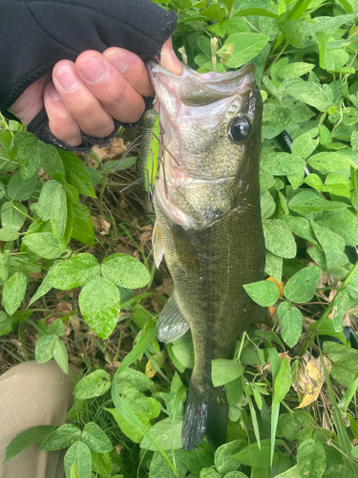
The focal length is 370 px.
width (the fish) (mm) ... 78
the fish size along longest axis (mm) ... 271
